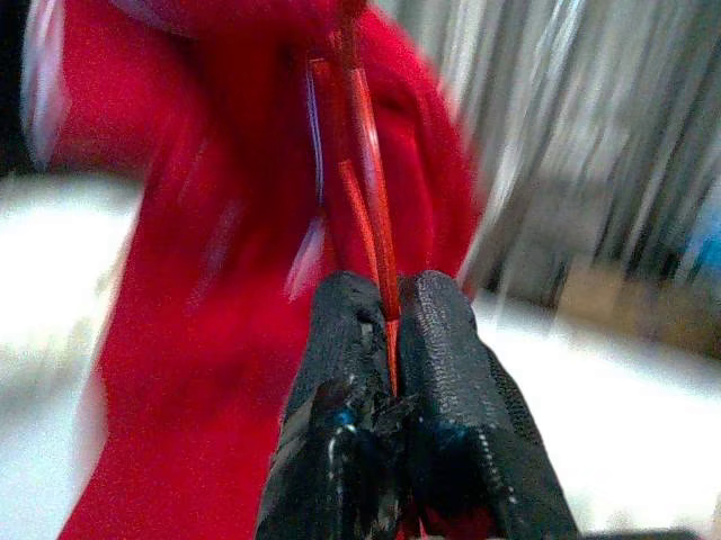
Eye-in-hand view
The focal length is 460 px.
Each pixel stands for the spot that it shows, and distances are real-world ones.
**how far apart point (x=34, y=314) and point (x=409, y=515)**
62 cm

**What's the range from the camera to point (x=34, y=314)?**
54 cm

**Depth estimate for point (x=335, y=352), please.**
7 cm

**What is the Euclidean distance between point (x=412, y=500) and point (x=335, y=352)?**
2 cm

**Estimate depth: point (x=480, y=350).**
7 cm

